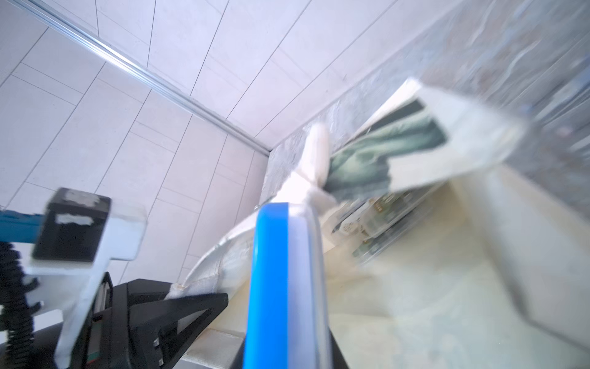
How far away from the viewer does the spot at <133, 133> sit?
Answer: ~0.643 metres
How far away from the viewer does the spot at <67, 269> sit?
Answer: ~0.119 metres
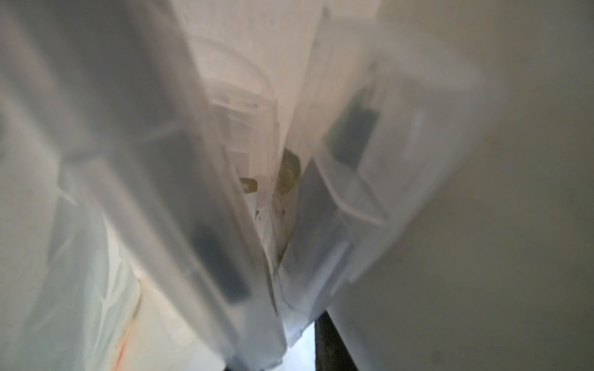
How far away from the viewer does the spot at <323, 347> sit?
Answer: ~0.071 metres
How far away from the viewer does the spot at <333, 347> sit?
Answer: ~0.067 metres
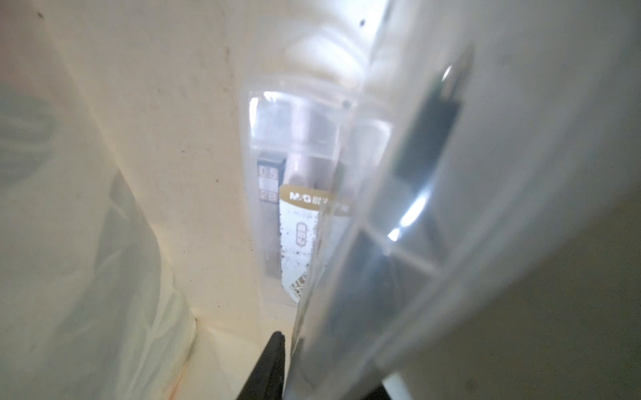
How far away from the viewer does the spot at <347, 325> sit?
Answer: ~0.138 metres
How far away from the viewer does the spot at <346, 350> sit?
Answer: ~0.134 metres
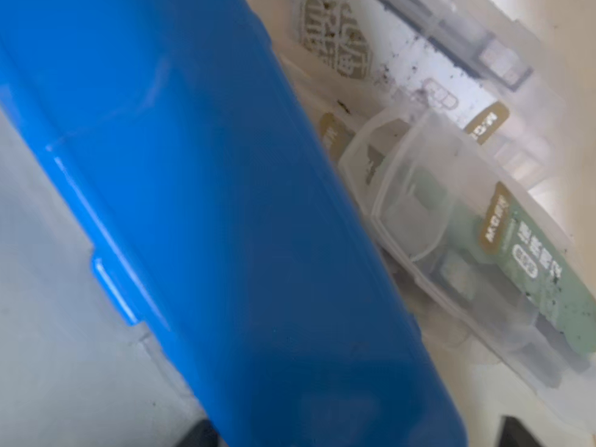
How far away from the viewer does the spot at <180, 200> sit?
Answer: ~0.077 metres
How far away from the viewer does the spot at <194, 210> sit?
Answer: ~0.078 metres
